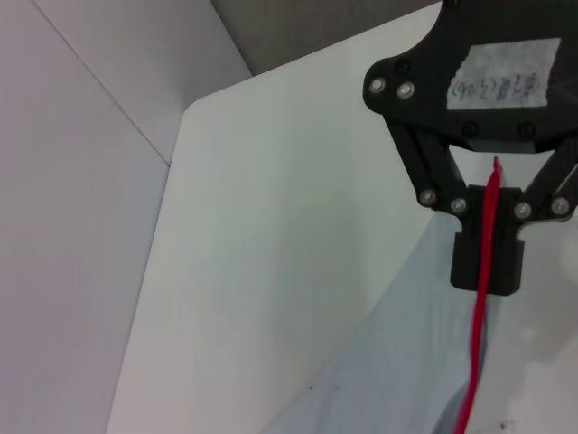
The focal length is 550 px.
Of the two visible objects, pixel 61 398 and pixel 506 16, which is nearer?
pixel 506 16

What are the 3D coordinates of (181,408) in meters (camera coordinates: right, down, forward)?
(-0.081, 0.151, 0.441)

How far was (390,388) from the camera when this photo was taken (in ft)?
1.19

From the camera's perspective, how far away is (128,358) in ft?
1.64

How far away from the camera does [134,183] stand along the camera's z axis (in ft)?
1.85

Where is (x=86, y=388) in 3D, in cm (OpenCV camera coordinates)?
(-16.1, 13.9, 45.6)

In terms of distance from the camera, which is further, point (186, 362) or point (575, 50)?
point (186, 362)

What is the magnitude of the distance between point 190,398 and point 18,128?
0.25 meters

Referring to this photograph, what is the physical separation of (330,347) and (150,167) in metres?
0.30

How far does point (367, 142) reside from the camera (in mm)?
488

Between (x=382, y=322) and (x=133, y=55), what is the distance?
16.15 inches

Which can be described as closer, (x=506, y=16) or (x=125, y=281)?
(x=506, y=16)

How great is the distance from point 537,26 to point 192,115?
58.9 cm

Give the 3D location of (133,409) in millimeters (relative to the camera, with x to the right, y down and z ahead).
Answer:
(-126, 159, 466)

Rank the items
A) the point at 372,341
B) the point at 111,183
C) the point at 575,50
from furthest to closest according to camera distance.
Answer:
1. the point at 111,183
2. the point at 372,341
3. the point at 575,50

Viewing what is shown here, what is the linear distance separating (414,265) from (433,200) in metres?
0.28

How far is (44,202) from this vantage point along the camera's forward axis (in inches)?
17.76

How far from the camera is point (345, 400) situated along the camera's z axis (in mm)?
374

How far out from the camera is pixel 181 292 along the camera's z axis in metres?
0.51

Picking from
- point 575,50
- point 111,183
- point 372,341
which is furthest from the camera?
point 111,183

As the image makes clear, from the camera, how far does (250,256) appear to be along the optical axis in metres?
0.49

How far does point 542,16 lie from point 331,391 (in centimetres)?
31.5

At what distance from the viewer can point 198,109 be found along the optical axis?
2.207 ft
